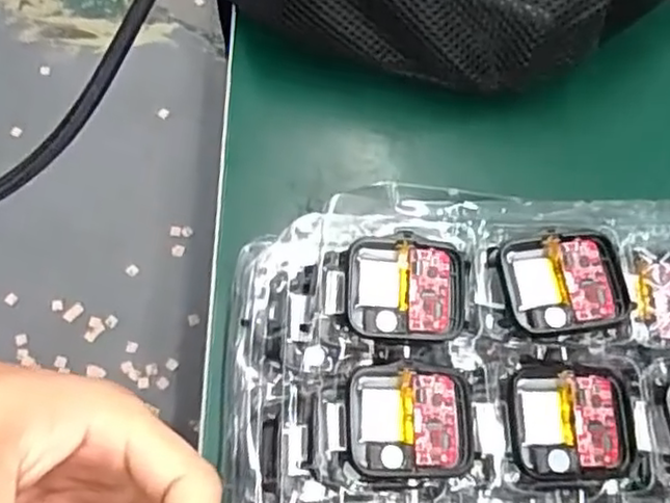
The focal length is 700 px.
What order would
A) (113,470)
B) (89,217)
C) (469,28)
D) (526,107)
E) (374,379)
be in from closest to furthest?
(113,470)
(374,379)
(469,28)
(526,107)
(89,217)

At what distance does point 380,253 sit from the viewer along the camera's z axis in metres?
0.259

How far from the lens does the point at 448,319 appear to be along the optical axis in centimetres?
25.5

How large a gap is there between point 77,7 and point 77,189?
13.43 inches

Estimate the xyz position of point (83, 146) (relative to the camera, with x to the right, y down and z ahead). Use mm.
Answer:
(-422, -177, 1161)

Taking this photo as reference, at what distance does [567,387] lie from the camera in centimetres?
24.8

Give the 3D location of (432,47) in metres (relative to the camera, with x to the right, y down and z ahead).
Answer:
(0.048, -0.101, 0.348)

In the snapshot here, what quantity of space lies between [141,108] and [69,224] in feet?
0.755

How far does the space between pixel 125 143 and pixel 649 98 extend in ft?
3.066

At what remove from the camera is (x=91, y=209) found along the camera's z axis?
1128 mm

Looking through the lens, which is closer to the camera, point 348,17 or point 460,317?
point 460,317

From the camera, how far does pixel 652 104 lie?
388 mm

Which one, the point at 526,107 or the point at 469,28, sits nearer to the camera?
the point at 469,28

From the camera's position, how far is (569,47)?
342 millimetres

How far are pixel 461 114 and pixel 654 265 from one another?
0.141 meters

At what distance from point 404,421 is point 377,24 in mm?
200

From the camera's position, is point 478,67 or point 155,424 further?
point 478,67

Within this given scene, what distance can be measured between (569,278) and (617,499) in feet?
0.257

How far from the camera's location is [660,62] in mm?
395

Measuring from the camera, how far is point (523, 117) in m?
0.376

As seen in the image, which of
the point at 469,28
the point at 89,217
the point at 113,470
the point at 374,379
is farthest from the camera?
the point at 89,217

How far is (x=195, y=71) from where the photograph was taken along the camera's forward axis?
1172mm

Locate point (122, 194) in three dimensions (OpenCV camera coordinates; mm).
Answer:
(-347, -92, 1130)
